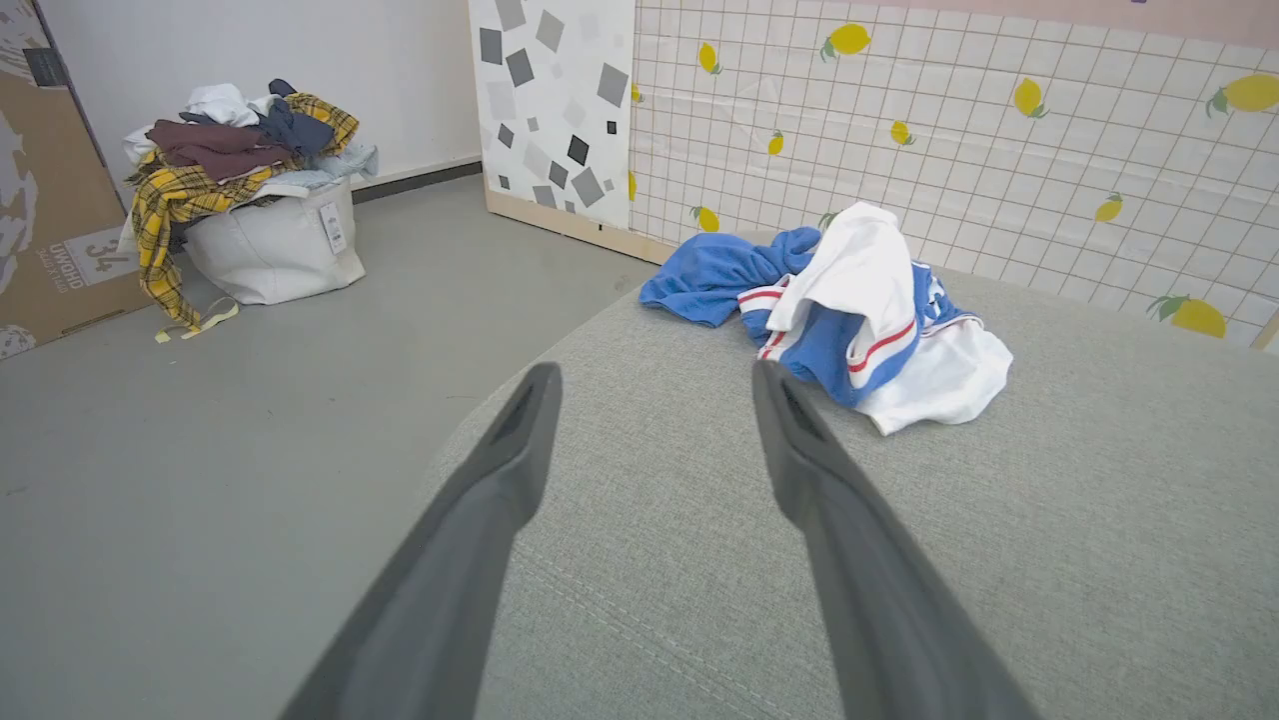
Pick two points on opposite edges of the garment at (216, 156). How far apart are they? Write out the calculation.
Real span ~ 10.2 cm
Edges: (214, 180), (220, 125)
Span in the image = sqrt((220 - 214)**2 + (180 - 125)**2) = 55 px
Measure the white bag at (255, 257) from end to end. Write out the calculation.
Real span ~ 33.1 cm
Edges: (202, 272), (353, 230)
Span in the image = sqrt((353 - 202)**2 + (272 - 230)**2) = 157 px
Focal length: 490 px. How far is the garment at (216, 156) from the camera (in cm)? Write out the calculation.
Distance = focal length * real span / span in the image = 490 * 10.2 / 55 = 90.9 cm
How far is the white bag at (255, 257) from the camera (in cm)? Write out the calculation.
Distance = focal length * real span / span in the image = 490 * 33.1 / 157 = 103.3 cm
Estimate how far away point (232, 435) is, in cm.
76.9
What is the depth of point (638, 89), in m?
1.12
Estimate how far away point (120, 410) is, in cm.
80.2
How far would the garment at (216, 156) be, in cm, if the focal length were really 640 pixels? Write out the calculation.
Distance = focal length * real span / span in the image = 640 * 10.2 / 55 = 118.7 cm
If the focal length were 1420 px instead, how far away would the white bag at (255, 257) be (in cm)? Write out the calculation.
Distance = focal length * real span / span in the image = 1420 * 33.1 / 157 = 299.4 cm
